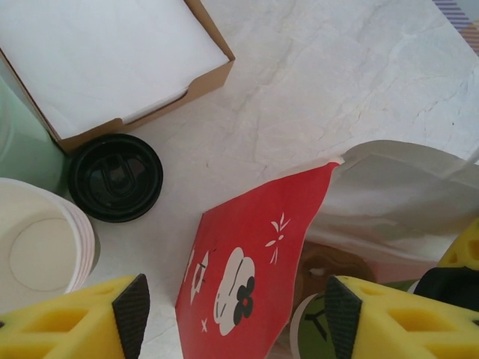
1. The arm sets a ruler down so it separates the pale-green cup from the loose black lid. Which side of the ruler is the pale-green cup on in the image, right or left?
Left.
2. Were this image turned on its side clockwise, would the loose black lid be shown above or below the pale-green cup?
Below.
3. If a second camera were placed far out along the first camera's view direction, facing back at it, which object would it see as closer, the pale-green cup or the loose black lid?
The loose black lid.
